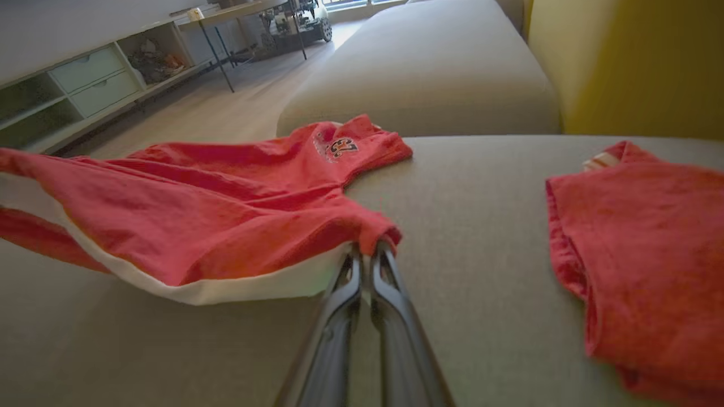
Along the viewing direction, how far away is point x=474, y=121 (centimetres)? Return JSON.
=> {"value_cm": 49.9}
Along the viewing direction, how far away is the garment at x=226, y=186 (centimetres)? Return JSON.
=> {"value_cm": 25.6}
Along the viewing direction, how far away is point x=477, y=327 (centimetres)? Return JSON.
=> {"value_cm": 16.0}
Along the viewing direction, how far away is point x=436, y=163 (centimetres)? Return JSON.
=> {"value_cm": 28.5}
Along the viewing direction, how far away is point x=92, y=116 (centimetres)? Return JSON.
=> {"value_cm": 168.2}
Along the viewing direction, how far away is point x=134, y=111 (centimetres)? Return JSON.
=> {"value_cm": 218.1}
